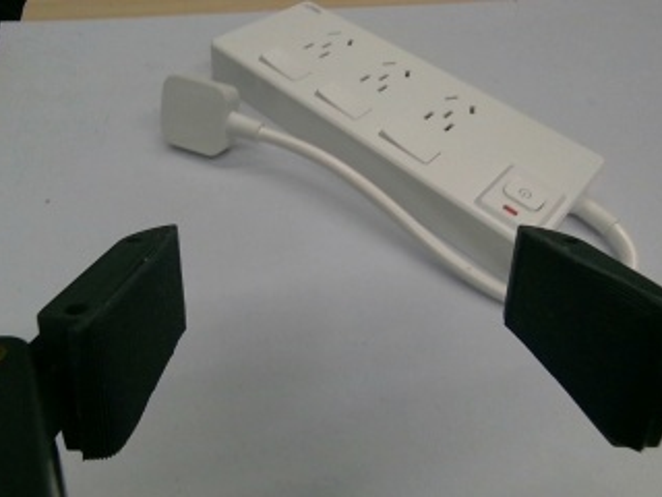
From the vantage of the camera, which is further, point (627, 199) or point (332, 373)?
point (627, 199)

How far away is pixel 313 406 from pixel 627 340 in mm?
113

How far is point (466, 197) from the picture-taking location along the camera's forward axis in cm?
20.2

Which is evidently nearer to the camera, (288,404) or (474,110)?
(288,404)

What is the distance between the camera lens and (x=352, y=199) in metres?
0.229

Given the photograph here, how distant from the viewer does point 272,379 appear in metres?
0.169

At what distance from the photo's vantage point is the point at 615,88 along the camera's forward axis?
1.041 ft

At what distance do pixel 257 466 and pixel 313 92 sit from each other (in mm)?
182

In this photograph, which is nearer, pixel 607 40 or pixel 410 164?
pixel 410 164

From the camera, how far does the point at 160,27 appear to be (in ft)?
1.027

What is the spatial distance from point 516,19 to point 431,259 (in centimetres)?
26.7

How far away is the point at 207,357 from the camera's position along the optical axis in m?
0.172

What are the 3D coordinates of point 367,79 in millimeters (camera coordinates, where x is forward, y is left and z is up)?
(252, -20, 95)

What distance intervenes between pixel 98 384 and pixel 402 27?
345 millimetres

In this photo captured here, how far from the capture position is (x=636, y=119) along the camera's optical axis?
0.296 metres

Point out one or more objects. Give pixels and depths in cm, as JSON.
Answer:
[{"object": "power strip", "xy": [406, 125], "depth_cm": 23.0}]

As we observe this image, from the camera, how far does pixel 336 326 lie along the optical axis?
18.5cm

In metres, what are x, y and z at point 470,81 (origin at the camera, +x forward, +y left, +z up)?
(0.306, -0.094, 0.113)
